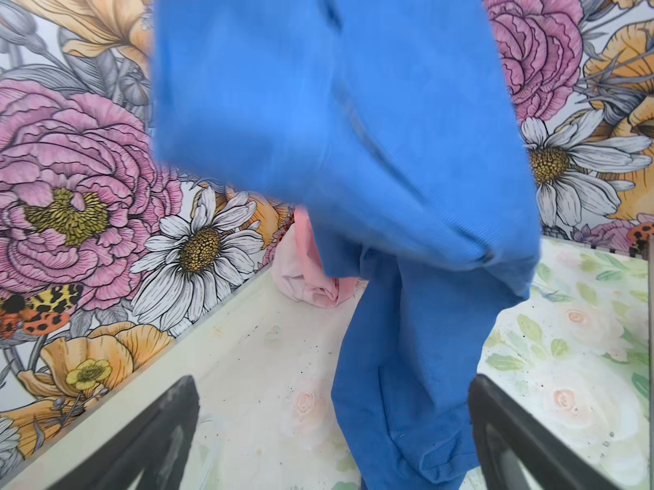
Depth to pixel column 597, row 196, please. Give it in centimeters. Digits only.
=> 57.0
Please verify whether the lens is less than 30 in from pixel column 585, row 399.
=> Yes.
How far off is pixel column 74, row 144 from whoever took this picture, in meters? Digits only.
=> 0.450
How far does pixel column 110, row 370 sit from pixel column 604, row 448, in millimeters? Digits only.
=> 803
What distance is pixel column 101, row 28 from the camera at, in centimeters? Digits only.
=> 43.9
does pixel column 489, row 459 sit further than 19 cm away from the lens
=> No.
